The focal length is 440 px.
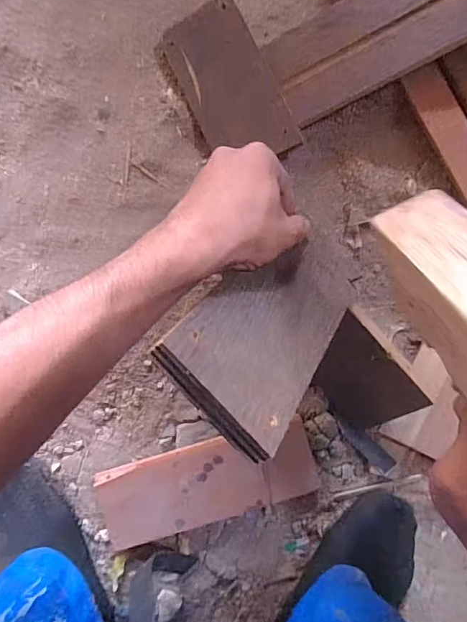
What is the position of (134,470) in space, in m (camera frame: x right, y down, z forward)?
(-0.095, 0.154, 0.422)

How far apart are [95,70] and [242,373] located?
1.155 ft

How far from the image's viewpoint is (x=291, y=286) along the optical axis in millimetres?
309

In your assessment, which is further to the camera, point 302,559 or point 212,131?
point 302,559

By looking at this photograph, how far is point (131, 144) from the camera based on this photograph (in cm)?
42.0

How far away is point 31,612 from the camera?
0.340m

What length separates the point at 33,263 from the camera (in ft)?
1.399

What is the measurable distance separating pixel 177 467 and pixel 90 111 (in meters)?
0.353

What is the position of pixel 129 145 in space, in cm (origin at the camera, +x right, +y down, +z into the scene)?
(-10.1, -16.1, 42.1)

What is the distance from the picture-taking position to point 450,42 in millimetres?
380

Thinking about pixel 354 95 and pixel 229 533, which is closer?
pixel 354 95

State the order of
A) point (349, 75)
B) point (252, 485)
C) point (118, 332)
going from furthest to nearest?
point (252, 485) > point (349, 75) > point (118, 332)

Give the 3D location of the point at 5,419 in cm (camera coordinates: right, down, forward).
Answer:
(-9.5, 4.5, 18.2)

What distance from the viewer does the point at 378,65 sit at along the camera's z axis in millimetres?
386

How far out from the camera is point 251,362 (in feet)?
0.804

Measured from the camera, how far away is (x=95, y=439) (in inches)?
17.47

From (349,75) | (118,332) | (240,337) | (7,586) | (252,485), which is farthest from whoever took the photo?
(252,485)

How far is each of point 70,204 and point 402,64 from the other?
334 millimetres

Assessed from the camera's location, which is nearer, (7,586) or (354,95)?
(7,586)

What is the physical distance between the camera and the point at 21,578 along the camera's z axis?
0.360m

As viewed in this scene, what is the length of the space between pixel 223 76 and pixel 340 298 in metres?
0.232

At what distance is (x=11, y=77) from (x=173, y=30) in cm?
16.3

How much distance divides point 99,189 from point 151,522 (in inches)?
12.90
